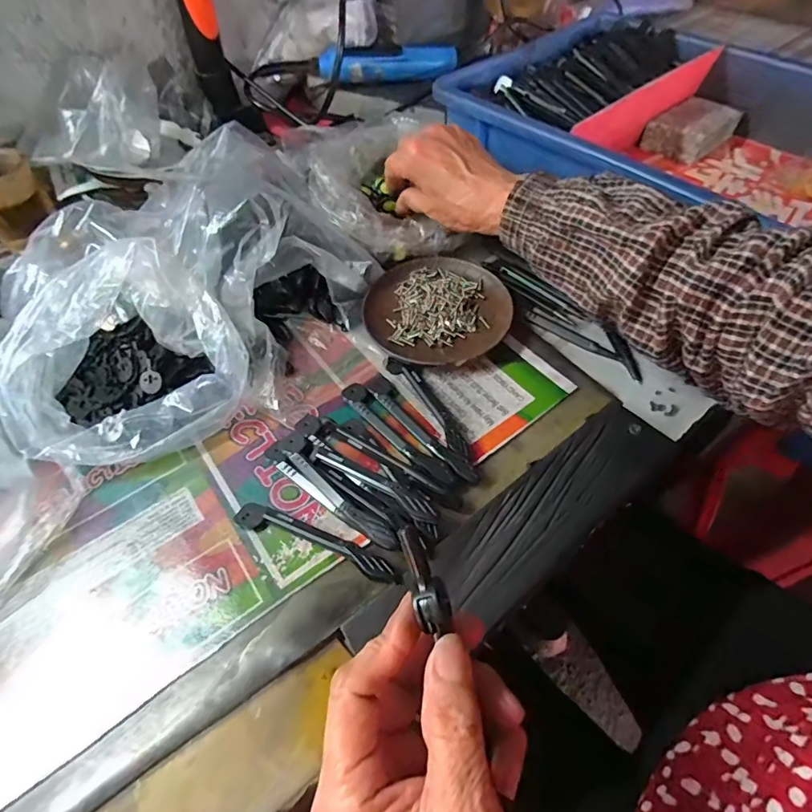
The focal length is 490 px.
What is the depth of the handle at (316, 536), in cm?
28.0
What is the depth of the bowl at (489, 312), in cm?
38.8
